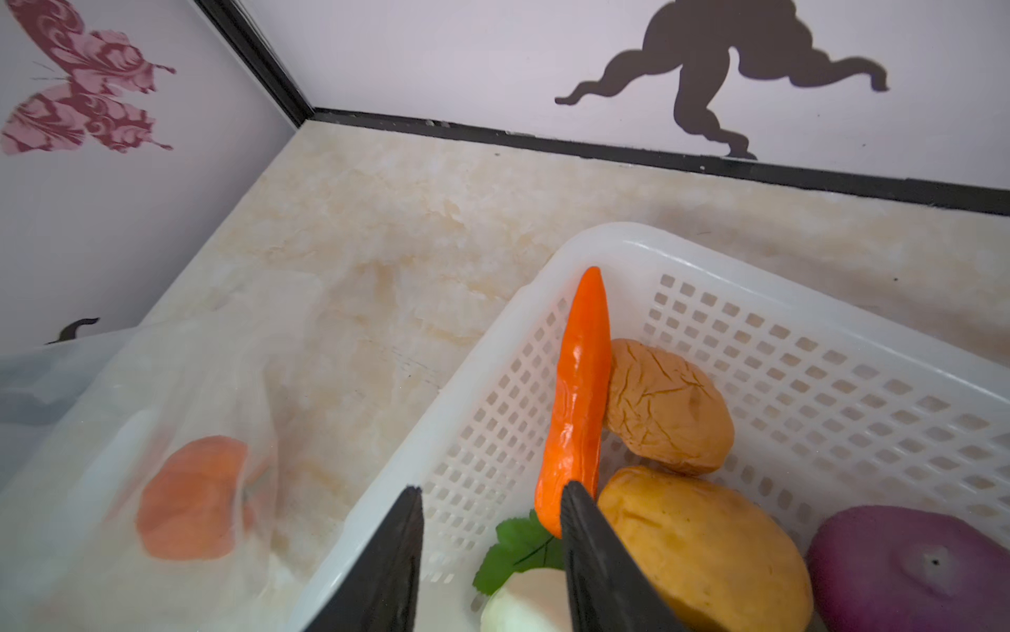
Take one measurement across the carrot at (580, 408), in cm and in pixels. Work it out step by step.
True size ≈ 13.5 cm
Opposite edges: (558, 537), (602, 282)
Size in pixels = √((602 − 558)² + (537 − 282)²) = 259 px
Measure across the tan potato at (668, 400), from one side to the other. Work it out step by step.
True size ≈ 5.5 cm
Opposite edges: (644, 456), (685, 361)
Size in pixels = √((685 − 644)² + (456 − 361)²) = 103 px
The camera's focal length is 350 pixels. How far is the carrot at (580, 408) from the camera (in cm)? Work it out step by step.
Depth = focal length × true size / size in pixels = 350 × 13.5 / 259 = 18.2 cm
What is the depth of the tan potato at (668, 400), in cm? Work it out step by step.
Depth = focal length × true size / size in pixels = 350 × 5.5 / 103 = 18.7 cm
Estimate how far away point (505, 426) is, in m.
0.20
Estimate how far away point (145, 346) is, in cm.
42.8
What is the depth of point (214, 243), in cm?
48.5
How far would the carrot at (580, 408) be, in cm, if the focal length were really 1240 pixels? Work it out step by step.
Depth = focal length × true size / size in pixels = 1240 × 13.5 / 259 = 64.6 cm
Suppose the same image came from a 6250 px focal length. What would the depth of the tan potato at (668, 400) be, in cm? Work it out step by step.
Depth = focal length × true size / size in pixels = 6250 × 5.5 / 103 = 333.7 cm
